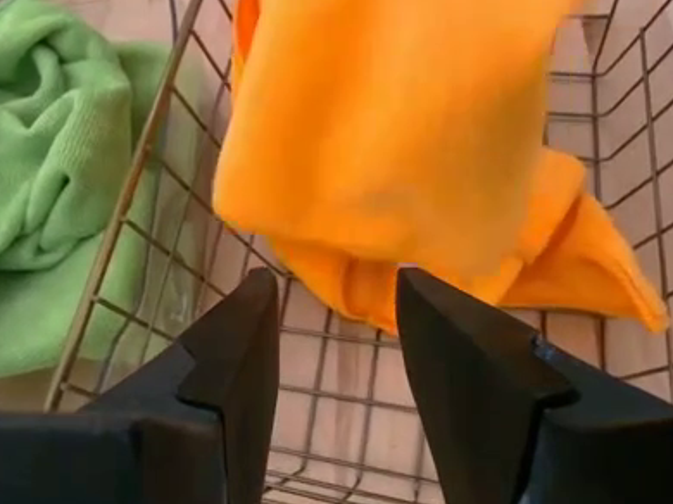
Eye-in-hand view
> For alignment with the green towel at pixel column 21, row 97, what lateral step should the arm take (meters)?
left 0.149
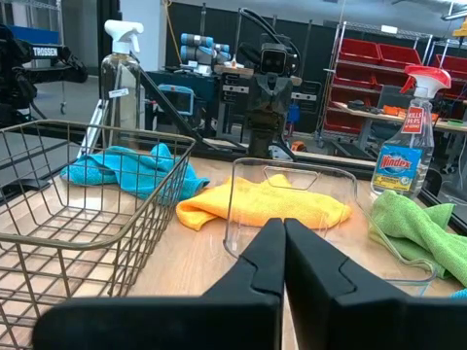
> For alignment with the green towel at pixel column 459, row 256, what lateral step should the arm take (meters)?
right 0.262
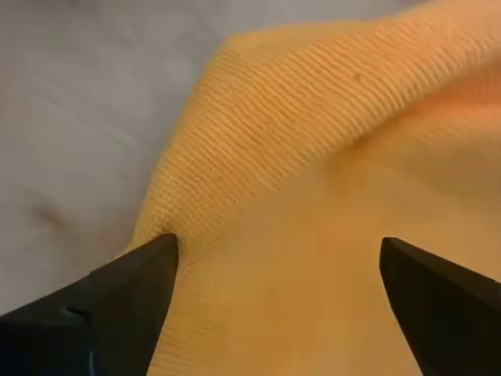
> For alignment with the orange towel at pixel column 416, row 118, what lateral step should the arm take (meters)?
right 0.060
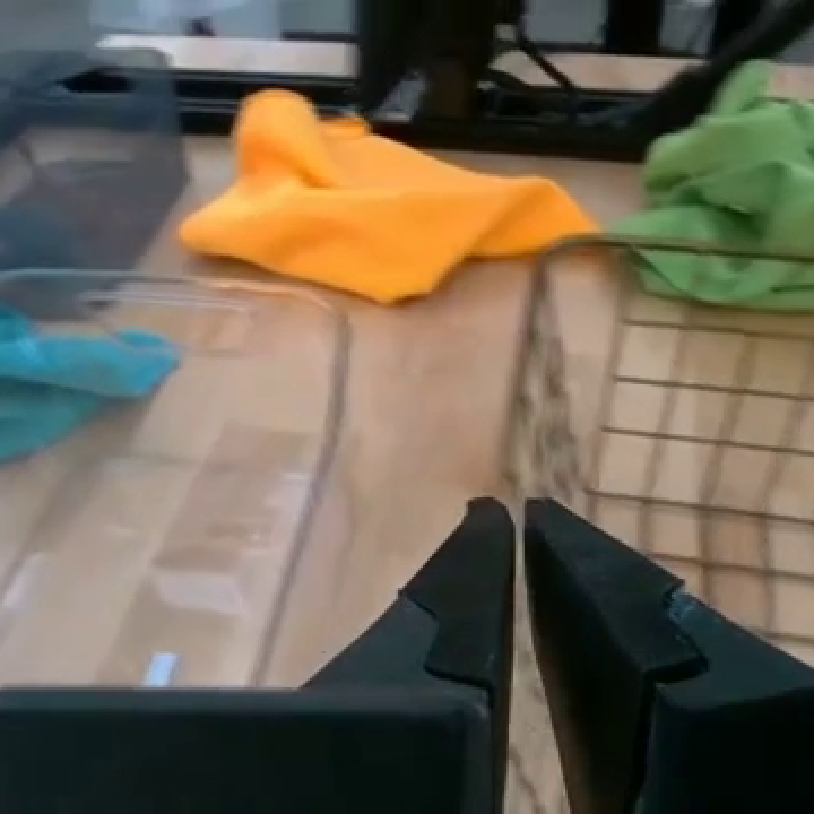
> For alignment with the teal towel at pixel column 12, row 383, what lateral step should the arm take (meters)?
left 0.218
